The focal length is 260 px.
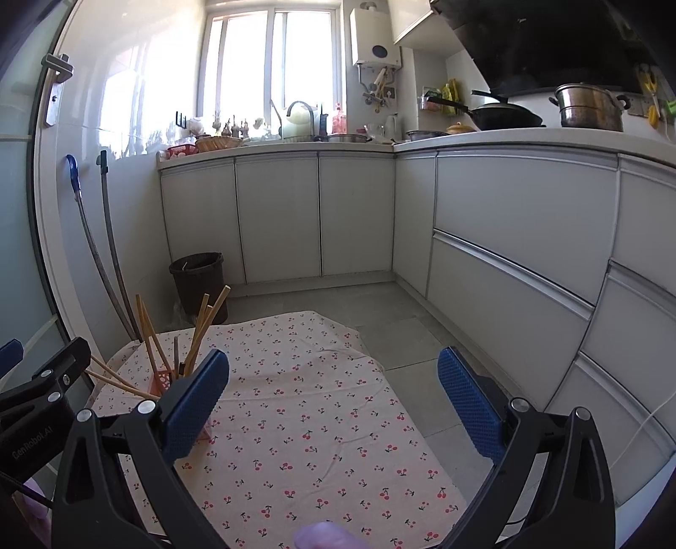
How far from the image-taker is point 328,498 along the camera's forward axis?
0.244 meters

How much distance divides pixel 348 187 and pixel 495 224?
30.46 inches

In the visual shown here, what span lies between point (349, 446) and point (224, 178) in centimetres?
119.3

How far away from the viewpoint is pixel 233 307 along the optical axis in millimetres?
1265

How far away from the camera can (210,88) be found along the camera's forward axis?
1393mm

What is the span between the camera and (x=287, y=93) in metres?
1.520

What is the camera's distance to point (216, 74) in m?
1.354

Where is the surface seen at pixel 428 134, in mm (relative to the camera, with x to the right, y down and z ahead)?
(467, -710, 1074)

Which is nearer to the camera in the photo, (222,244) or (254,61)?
(222,244)

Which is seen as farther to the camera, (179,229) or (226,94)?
(226,94)

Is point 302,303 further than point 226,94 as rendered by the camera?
No

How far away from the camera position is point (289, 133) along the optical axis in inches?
57.97

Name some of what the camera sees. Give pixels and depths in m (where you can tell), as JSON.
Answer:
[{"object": "cloth", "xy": [304, 422], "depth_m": 0.368}, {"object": "holder", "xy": [164, 381]}]

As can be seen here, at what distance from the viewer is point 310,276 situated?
1391 mm

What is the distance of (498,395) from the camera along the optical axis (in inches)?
2.91

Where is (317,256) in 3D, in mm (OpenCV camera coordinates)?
(-82, -119, 1354)

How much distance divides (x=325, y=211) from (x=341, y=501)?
1204mm

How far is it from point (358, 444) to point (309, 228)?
3.580ft
